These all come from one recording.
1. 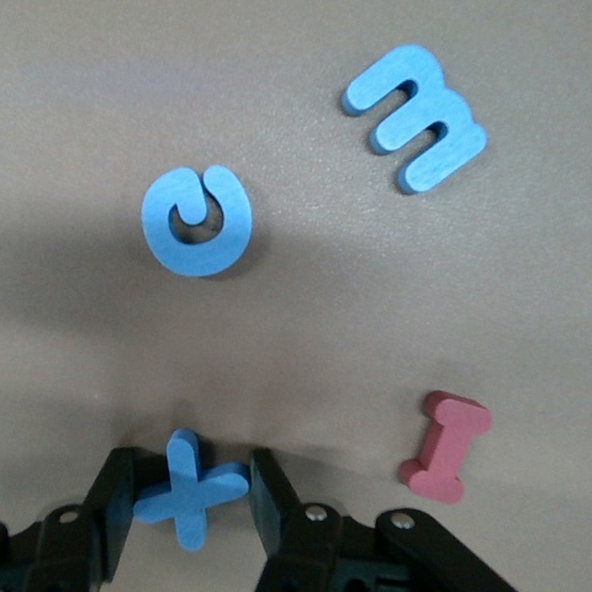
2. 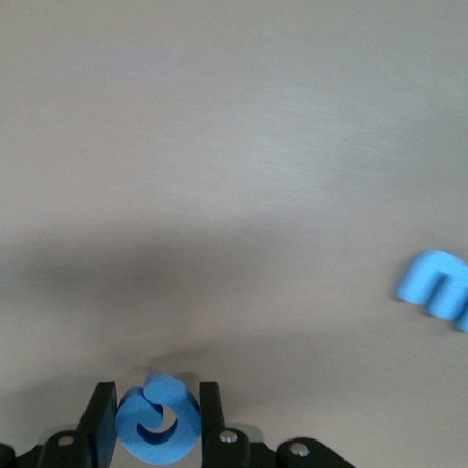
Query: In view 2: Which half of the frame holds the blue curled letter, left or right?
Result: left
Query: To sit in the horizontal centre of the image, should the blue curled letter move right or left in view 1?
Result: right
